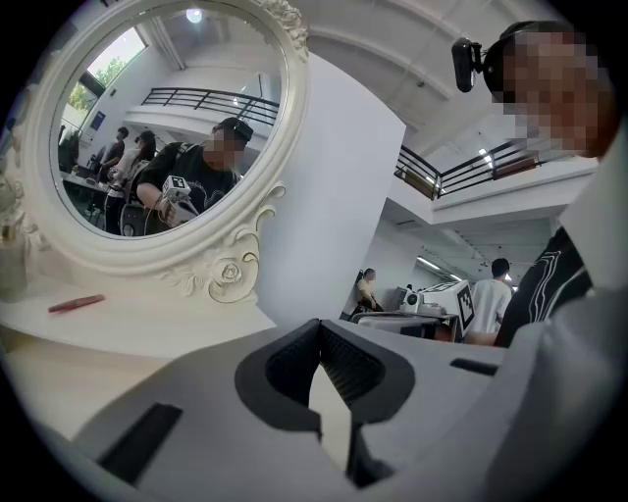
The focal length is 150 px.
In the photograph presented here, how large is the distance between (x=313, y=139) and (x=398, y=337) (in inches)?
32.53

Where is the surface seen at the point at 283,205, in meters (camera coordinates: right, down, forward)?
(-0.144, -0.188, 0.627)

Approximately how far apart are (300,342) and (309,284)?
574 millimetres

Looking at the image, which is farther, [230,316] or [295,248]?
[295,248]

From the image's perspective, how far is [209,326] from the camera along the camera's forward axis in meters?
0.229

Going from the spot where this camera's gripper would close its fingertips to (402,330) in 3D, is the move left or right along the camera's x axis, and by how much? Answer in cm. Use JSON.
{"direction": "right", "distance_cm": 8.7}

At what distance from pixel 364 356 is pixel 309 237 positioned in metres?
0.592

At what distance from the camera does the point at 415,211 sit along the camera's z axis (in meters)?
2.549

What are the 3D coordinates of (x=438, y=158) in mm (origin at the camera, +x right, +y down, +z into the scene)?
(2748, -2027, 2451)

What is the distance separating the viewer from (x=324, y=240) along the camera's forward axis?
2.139 feet

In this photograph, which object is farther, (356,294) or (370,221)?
(356,294)

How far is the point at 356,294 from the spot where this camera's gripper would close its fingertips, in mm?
3100

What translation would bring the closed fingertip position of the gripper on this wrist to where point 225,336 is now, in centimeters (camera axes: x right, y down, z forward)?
(-17.8, 11.4, 11.8)

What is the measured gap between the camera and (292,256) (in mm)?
635

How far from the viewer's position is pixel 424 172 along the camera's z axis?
253.9 centimetres

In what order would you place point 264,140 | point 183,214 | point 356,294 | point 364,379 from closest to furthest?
point 364,379 < point 183,214 < point 264,140 < point 356,294

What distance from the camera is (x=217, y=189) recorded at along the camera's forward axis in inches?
9.63

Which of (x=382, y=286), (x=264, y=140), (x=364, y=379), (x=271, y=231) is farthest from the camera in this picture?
(x=382, y=286)

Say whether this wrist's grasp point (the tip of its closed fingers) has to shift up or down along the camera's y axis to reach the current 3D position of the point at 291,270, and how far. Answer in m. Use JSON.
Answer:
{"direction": "down", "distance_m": 0.043}

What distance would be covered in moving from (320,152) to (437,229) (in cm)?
326.0

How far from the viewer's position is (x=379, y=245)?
3.396 metres

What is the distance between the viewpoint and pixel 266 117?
0.265 m

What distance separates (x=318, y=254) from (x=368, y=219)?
0.294 metres

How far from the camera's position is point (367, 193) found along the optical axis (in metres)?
0.677

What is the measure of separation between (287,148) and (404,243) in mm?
3986

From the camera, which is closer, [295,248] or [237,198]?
[237,198]

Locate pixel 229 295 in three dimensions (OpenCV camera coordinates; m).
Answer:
(-0.205, 0.113, 0.311)
